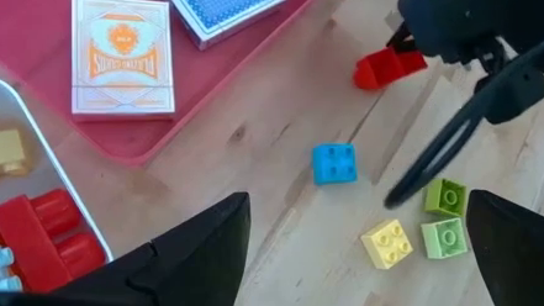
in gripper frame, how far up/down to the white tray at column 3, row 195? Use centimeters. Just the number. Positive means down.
6.6
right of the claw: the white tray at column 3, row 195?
No
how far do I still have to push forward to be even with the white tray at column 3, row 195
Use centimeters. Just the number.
12.7
